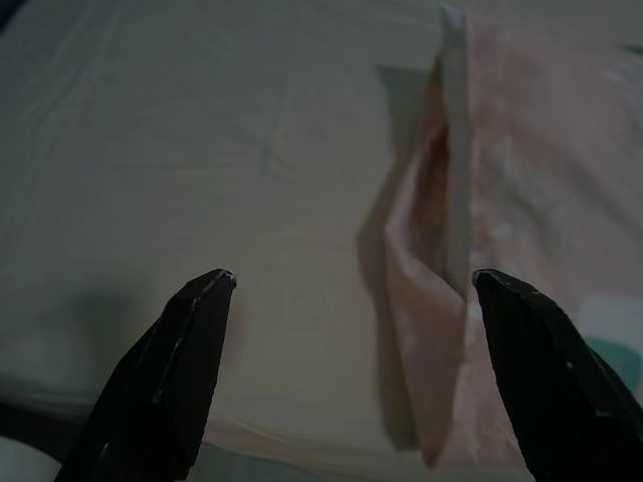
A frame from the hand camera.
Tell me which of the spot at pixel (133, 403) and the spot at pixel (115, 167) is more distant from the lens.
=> the spot at pixel (115, 167)
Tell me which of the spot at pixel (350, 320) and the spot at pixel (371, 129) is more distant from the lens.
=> the spot at pixel (371, 129)
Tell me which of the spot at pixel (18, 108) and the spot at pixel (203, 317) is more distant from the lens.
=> the spot at pixel (18, 108)
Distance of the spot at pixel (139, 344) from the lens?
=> 78 mm
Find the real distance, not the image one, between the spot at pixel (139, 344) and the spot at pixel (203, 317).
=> 14 mm
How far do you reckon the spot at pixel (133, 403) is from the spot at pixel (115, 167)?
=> 472 mm
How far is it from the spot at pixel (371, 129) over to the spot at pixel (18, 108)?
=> 442 mm
